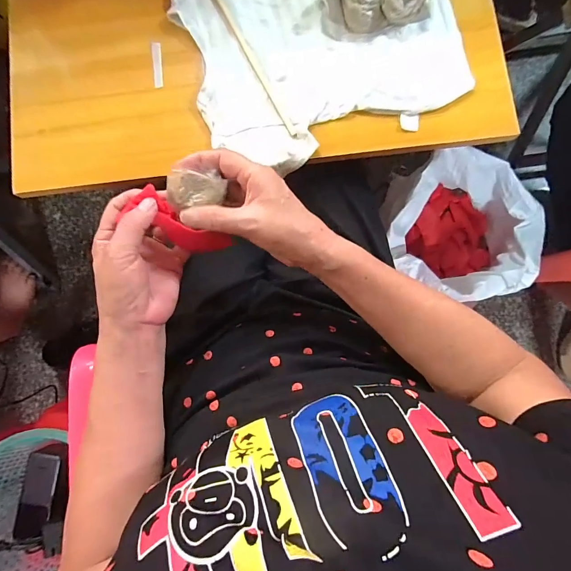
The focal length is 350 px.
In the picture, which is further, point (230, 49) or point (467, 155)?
point (467, 155)

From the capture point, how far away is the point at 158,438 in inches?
13.18

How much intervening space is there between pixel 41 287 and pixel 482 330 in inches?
38.59

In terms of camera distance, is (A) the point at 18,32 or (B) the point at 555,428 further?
(A) the point at 18,32

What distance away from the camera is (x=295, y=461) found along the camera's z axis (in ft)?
0.699

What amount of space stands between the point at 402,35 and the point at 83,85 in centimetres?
42.7

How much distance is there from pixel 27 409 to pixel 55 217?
49.1 centimetres

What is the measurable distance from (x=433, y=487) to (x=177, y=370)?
0.270 metres

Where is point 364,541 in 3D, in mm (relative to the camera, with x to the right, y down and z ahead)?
(39, 126, 172)

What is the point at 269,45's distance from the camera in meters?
0.426

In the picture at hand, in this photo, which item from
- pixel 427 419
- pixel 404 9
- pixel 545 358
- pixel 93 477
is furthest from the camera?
pixel 545 358

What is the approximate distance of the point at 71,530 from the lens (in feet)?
0.974

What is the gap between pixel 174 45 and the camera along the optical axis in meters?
0.433

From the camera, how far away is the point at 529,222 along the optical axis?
2.183 feet

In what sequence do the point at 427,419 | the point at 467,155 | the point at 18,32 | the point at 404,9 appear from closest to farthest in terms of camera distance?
the point at 427,419 < the point at 404,9 < the point at 18,32 < the point at 467,155

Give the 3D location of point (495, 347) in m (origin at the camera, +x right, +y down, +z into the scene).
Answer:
(0.191, 0.056, 0.316)

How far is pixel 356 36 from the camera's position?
16.59 inches

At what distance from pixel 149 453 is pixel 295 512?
0.612 ft

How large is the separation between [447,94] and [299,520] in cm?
45.0

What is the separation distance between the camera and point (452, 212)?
2.547 ft

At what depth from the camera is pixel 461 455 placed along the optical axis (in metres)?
0.197

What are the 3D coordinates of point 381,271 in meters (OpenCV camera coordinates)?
(0.085, -0.012, 0.309)

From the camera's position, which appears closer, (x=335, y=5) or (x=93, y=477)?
(x=93, y=477)
